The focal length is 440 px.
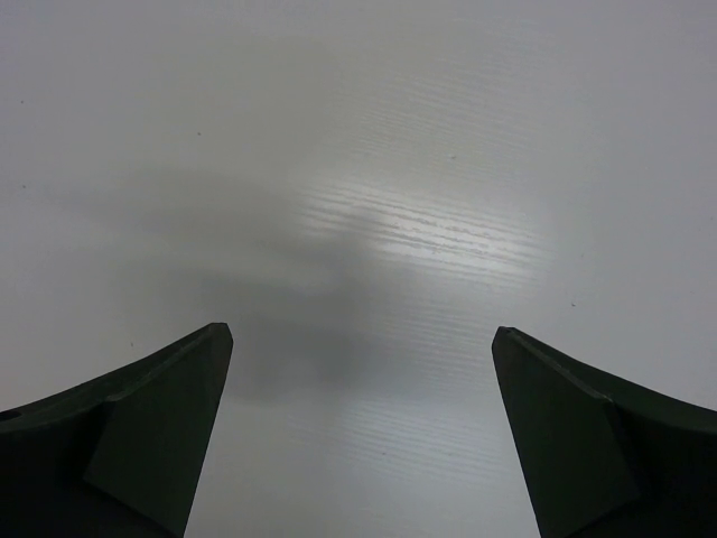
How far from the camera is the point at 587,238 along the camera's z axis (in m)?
0.273

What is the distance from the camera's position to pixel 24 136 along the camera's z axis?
0.851 ft

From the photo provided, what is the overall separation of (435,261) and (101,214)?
20.5 centimetres

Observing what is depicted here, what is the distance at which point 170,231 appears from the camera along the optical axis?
266 millimetres

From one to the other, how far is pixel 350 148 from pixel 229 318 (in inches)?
5.03

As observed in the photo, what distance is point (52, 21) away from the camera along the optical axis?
254mm

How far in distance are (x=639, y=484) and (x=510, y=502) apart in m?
0.251

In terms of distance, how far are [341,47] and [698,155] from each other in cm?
22.9

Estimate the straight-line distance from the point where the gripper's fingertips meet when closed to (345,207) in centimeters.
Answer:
13.4

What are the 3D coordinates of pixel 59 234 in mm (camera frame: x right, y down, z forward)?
(-186, -24, 265)

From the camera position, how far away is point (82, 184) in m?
0.263

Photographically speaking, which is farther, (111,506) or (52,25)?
(52,25)

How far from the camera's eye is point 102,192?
10.37 inches

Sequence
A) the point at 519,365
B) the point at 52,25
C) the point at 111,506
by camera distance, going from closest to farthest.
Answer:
the point at 111,506 → the point at 519,365 → the point at 52,25

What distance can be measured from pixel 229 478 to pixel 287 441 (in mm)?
45

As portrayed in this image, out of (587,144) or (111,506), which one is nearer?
(111,506)

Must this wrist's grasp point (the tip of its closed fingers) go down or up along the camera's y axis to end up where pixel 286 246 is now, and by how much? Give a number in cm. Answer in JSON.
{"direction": "up", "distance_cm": 3.9}

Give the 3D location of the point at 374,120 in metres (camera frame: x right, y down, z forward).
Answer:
(0.005, -0.092, 0.264)

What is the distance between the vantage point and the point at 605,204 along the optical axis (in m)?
0.271

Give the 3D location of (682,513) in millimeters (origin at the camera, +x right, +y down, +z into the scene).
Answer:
(46, 35, 63)

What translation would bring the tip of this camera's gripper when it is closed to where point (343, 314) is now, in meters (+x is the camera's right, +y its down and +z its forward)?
(-0.012, 0.003, 0.125)

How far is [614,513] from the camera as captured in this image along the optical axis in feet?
0.257

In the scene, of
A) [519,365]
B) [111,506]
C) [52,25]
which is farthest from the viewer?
[52,25]

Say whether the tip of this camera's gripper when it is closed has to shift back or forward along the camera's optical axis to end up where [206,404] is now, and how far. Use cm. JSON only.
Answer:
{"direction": "back", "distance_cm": 2.0}

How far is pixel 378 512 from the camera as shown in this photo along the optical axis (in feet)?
0.940

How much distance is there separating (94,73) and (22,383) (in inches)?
7.69
